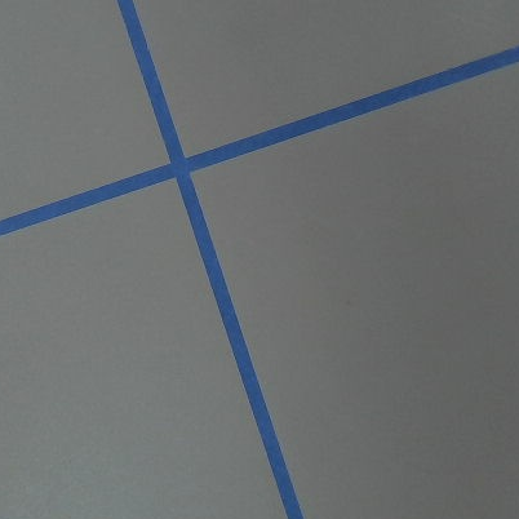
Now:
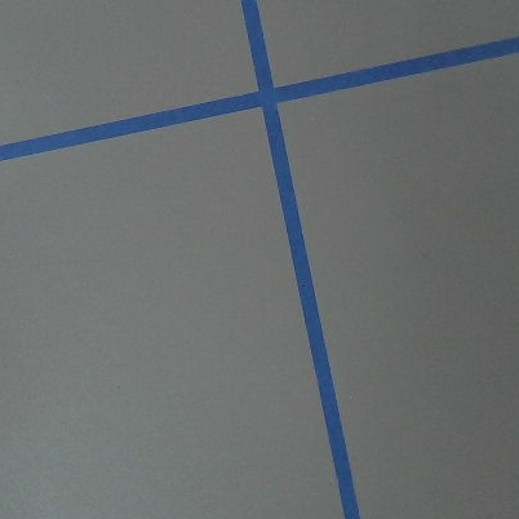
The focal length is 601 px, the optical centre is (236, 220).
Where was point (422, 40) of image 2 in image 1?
[320, 97]
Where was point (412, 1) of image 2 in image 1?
[306, 61]
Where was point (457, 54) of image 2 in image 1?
[355, 107]
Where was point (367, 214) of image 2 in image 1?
[288, 269]
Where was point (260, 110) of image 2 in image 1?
[174, 181]
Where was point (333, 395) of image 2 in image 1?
[278, 448]
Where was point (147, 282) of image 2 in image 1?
[86, 358]
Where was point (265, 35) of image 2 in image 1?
[170, 109]
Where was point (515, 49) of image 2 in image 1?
[410, 95]
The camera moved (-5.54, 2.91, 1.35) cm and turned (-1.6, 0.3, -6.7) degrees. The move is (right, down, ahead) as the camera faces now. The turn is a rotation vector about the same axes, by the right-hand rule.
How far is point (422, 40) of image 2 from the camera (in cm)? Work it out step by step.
In image 1: (320, 97)
Lens distortion: small
Corrected for the turn = (320, 97) rotated by (1.6, -0.3, 6.7) degrees = (332, 90)
Disparity in x = 332 − 422 = -90 px
Pixels from centre = 332 − 236 = 96 px
Depth = (focal length × move right − pixels from centre × move ahead) / disparity = (601 × (-5.54) − 96 × 1.35) / (-90) = (-3329.54 − 129.6) / (-90) = -3459.14 / (-90) = 38.4 cm
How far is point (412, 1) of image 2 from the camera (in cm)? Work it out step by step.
In image 1: (306, 61)
Lens distortion: small
Corrected for the turn = (306, 61) rotated by (1.6, -0.3, 6.7) degrees = (323, 52)
Disparity in x = 323 − 412 = -89 px
Pixels from centre = 323 − 236 = 87 px
Depth = (focal length × move right − pixels from centre × move ahead) / disparity = (601 × (-5.54) − 87 × 1.35) / (-89) = (-3329.54 − 117.45) / (-89) = -3446.99 / (-89) = 38.7 cm
